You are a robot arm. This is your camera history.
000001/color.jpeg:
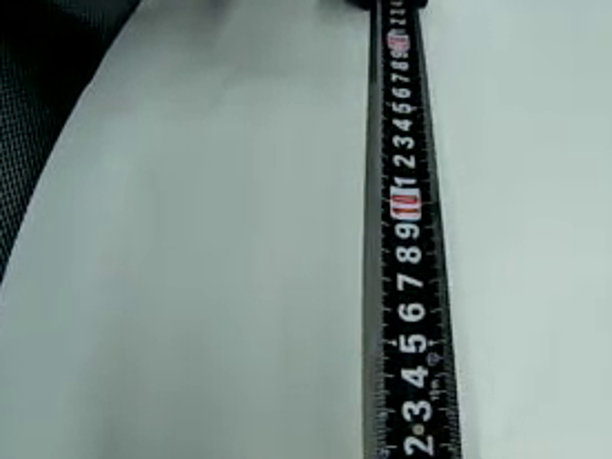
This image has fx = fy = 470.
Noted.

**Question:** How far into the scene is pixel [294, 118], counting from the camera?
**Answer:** ~210 mm

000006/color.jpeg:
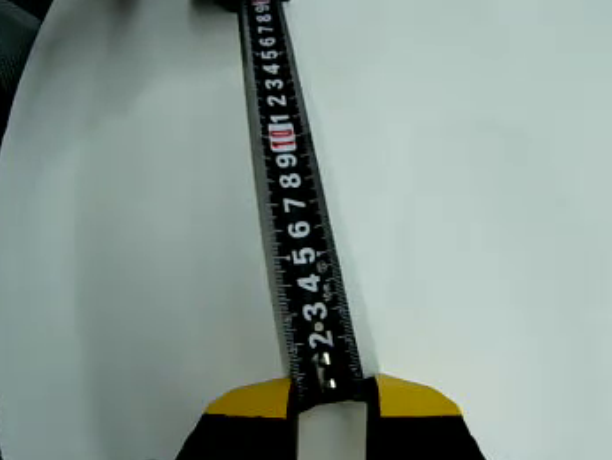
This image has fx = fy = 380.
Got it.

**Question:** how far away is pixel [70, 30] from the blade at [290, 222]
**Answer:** ~253 mm

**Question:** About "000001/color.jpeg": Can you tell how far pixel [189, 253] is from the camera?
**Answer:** ~182 mm

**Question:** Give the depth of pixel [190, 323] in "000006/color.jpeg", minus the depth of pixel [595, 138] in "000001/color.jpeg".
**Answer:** -24 mm

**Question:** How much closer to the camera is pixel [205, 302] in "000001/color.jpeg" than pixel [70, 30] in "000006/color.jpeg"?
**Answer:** 53 mm

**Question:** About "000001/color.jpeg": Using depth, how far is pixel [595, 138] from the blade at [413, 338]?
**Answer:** ~125 mm

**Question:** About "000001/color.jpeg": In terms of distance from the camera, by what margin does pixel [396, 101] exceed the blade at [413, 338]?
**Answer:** ~63 mm

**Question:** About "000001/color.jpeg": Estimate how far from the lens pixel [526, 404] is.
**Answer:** ~124 mm

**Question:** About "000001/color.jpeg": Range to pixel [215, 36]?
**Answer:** ~269 mm

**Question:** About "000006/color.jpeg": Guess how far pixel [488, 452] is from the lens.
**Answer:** ~116 mm

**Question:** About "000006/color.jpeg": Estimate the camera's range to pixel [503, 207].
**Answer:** ~142 mm

